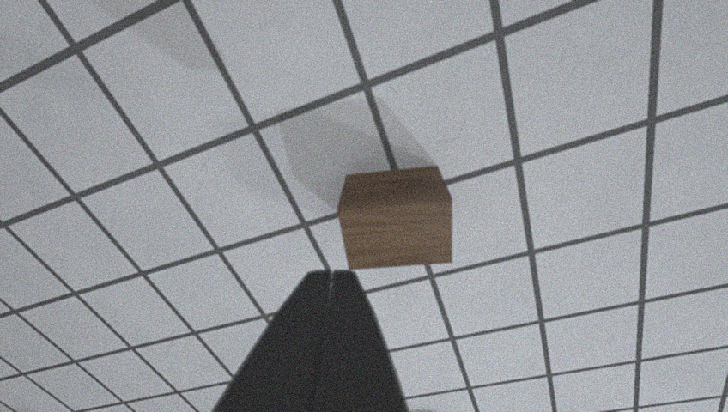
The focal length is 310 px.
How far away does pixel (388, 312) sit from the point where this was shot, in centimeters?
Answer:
18.2 cm
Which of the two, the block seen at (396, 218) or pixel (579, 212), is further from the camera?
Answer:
pixel (579, 212)
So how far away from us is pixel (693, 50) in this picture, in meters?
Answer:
0.112 m
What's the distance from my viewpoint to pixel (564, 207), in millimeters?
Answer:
145 mm
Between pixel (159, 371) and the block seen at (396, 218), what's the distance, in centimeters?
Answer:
22.3 cm
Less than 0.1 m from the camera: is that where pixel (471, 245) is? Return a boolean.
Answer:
false
